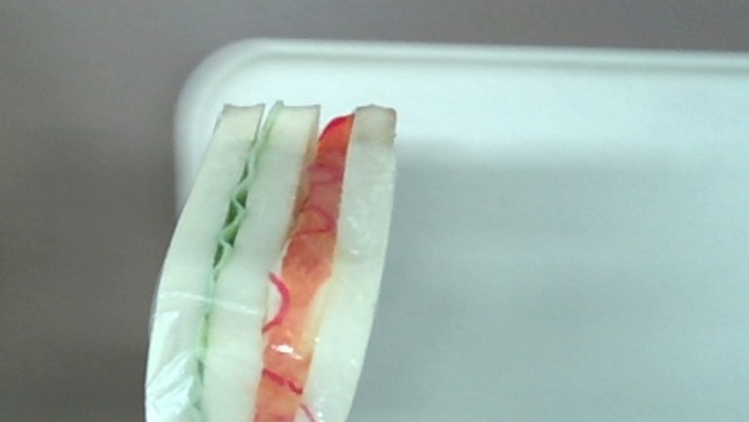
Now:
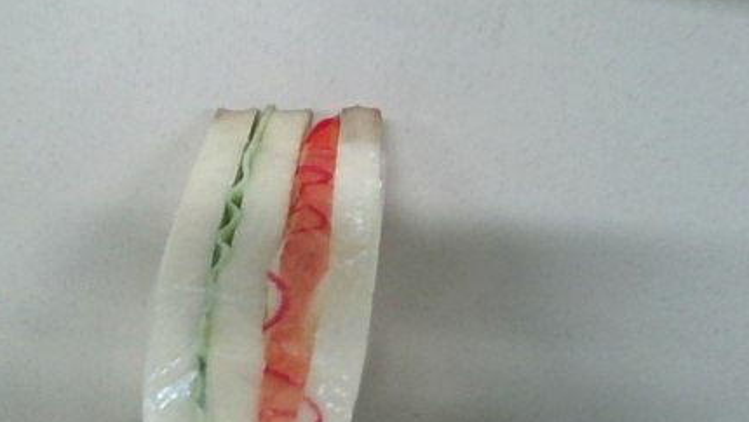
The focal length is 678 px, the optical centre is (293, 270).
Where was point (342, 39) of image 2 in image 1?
[673, 132]
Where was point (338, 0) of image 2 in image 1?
[672, 106]
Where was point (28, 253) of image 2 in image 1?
[441, 295]
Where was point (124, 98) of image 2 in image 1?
[516, 184]
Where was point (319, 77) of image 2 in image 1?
[656, 159]
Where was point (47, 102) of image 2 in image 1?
[461, 191]
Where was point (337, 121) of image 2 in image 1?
moved
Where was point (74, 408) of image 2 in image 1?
[466, 398]
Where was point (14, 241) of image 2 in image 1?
[431, 287]
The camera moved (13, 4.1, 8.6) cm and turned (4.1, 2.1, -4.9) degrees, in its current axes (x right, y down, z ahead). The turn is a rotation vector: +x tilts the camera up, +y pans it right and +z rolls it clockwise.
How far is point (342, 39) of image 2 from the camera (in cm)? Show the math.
In image 1: (673, 132)
Lens distortion: small
With the camera's turn undone = (673, 132) rotated by (-4.1, -2.1, 4.9) degrees = (645, 215)
Shift in x = 645 - 342 = 303 px
Pixels from centre = 645 - 293 = 352 px
Depth = (focal length · move right - pixels from centre · move ahead) / shift = (678 · 13 - 352 · 8.6) / 303 = (8814 - 3027.2) / 303 = 5786.8 / 303 = 19.1 cm
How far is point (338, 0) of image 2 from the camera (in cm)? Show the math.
In image 1: (672, 106)
Lens distortion: small
With the camera's turn undone = (672, 106) rotated by (-4.1, -2.1, 4.9) degrees = (646, 190)
Shift in x = 646 - 338 = 308 px
Pixels from centre = 646 - 293 = 353 px
Depth = (focal length · move right - pixels from centre · move ahead) / shift = (678 · 13 - 353 · 8.6) / 308 = (8814 - 3035.8) / 308 = 5778.2 / 308 = 18.8 cm
